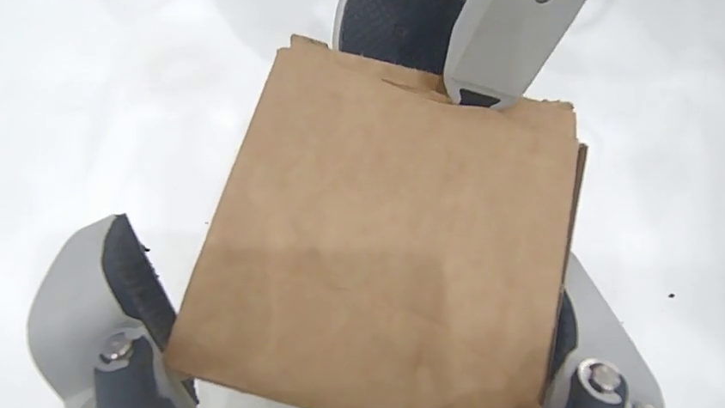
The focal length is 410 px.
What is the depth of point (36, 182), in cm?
17.0
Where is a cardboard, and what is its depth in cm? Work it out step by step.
Position in the image: (379, 272)
Opposite edges: (219, 204), (561, 289)
Apparent span = √((561 − 219)² + (289 − 204)²) = 352 px
Physical span ≈ 8.0 cm
Distance = focal length × physical span ÷ apparent span = 410 × 8.0 ÷ 352 = 9.3 cm
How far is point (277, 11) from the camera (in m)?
0.21
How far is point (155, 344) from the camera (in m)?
0.08
